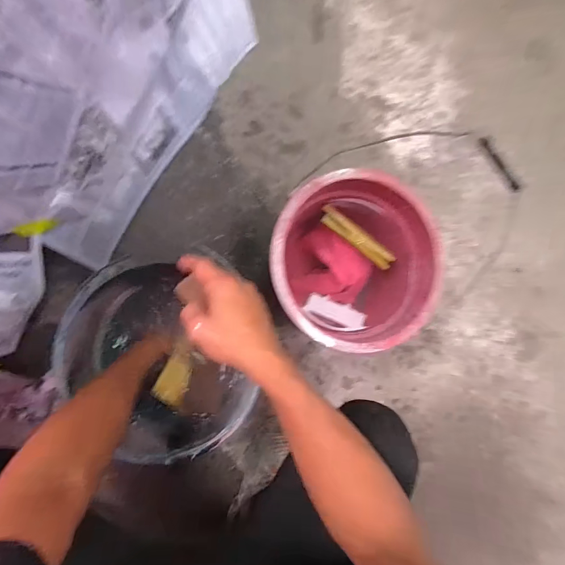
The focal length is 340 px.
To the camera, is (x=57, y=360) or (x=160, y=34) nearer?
(x=57, y=360)

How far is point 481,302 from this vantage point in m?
0.84

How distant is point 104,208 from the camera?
0.58 metres

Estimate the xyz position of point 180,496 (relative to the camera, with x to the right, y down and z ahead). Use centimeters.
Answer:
(-20.0, 42.8, 63.9)

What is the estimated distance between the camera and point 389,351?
0.74m

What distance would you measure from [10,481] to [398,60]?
98.1cm

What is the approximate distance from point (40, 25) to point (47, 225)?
24.9 cm

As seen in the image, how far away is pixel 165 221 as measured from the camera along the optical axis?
69.1cm

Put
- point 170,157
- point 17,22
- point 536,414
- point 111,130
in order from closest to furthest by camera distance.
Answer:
point 17,22, point 111,130, point 170,157, point 536,414

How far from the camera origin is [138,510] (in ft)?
1.96

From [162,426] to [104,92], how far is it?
1.516 ft

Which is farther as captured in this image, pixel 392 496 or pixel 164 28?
pixel 164 28

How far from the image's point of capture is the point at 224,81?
27.73 inches

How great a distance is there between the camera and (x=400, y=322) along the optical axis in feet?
1.77

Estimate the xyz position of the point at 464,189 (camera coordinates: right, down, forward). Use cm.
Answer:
(45.5, -22.5, 84.3)

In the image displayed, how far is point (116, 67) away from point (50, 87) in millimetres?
139

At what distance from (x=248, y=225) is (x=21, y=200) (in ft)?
1.31

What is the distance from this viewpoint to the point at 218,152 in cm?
70.2

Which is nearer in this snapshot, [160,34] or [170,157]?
[160,34]

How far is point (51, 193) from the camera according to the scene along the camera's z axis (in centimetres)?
43.3

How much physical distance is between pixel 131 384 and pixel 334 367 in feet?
1.34

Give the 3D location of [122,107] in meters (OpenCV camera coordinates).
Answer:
(-0.218, -0.236, 0.485)

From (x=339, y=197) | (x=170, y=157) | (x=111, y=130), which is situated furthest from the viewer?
(x=170, y=157)
